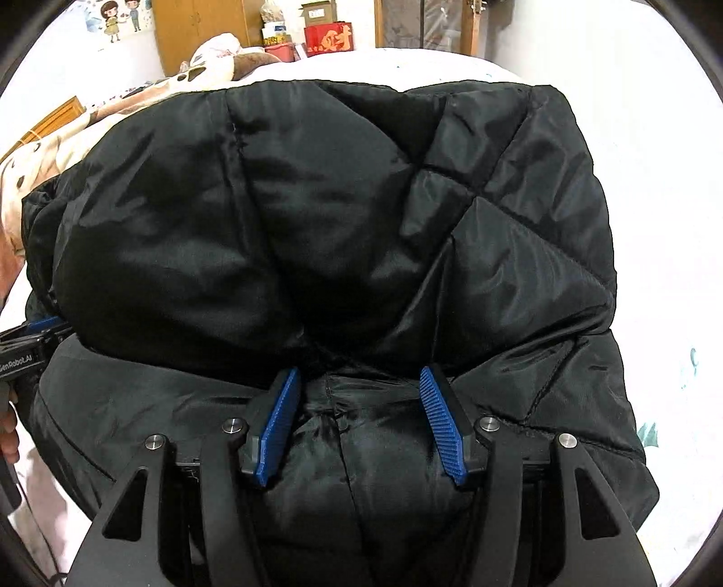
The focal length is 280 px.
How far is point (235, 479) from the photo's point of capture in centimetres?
5.2

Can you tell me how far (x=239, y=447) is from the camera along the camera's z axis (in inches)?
2.57

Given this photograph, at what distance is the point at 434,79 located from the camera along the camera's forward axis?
409mm

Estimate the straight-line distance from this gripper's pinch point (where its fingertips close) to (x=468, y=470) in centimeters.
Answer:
7.6

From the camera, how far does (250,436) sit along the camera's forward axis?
6.9cm

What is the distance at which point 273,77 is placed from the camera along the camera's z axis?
57.1 cm

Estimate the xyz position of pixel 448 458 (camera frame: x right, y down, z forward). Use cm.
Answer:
(2.7, 4.7, 7.1)

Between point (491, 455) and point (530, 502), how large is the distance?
2.2 centimetres

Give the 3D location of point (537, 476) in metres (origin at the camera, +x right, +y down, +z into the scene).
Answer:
(0.051, 0.049, 0.055)

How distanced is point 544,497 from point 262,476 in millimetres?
76

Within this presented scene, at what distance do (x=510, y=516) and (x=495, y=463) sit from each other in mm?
18

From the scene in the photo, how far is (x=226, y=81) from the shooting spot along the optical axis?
64.3 centimetres

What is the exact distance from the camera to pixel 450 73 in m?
0.430

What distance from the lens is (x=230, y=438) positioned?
0.066 m

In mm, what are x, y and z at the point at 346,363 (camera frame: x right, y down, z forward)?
(-6, 31, 141)

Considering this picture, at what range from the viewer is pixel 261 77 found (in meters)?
0.612

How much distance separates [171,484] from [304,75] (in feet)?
2.631

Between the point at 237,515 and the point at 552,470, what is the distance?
7.9 cm
